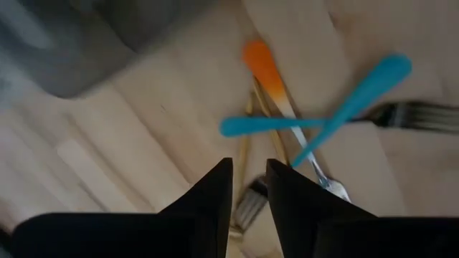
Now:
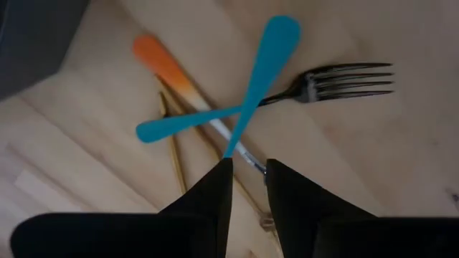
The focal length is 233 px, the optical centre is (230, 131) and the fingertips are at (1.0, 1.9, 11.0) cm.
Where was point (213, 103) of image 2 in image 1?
[298, 112]
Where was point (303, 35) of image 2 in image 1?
[410, 74]
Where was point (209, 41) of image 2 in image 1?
[318, 58]
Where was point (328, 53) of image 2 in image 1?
[417, 91]
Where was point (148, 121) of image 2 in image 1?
[234, 117]
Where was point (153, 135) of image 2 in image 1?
[234, 130]
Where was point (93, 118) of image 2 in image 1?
[172, 104]
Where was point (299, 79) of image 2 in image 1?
[385, 108]
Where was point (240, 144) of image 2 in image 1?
[311, 153]
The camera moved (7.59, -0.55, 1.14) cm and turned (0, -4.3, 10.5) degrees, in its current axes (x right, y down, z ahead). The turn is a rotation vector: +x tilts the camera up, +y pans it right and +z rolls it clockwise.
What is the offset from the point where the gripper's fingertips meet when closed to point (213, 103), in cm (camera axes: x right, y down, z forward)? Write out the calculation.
Match in image 1: (298, 112)
Lens distortion: small
Without the rotation = (298, 112) rotated by (0, 4.3, -10.5) degrees = (313, 98)
Parallax in x = 313 - 213 = 100 px
Pixels from centre = 313 - 230 = 83 px
Depth = (focal length × move right - pixels from centre × move ahead) / parallax = (233 × 7.59 - 83 × 1.14) / 100 = (1768.47 - 94.62) / 100 = 1673.85 / 100 = 16.7 cm
Right of the camera = (x - centre x) × depth / focal length = (213 - 230) × 16.7 / 233 = -1.2 cm
Down from the camera = (y - centre y) × depth / focal length = (103 - 131) × 16.7 / 233 = -2.0 cm
From the fingertips = (right, down, depth) - fingertips = (-1.2, -2.0, 16.7) - (1.0, 1.9, 11.0) = (-2.2, -3.9, 5.7) cm
Between the fingers? no
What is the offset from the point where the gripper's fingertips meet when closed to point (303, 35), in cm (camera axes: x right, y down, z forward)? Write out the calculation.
Match in image 1: (410, 74)
Lens distortion: small
Without the rotation = (410, 74) rotated by (0, 4.3, -10.5) degrees = (425, 35)
Parallax in x = 425 - 303 = 122 px
Pixels from centre = 425 - 230 = 195 px
Depth = (focal length × move right - pixels from centre × move ahead) / parallax = (233 × 7.59 - 195 × 1.14) / 122 = (1768.47 - 222.3) / 122 = 1546.17 / 122 = 12.7 cm
Right of the camera = (x - centre x) × depth / focal length = (303 - 230) × 12.7 / 233 = 4.0 cm
Down from the camera = (y - centre y) × depth / focal length = (35 - 131) × 12.7 / 233 = -5.2 cm
From the fingertips = (right, down, depth) - fingertips = (4.0, -5.2, 12.7) - (1.0, 1.9, 11.0) = (3.0, -7.1, 1.7) cm
Between the fingers? no
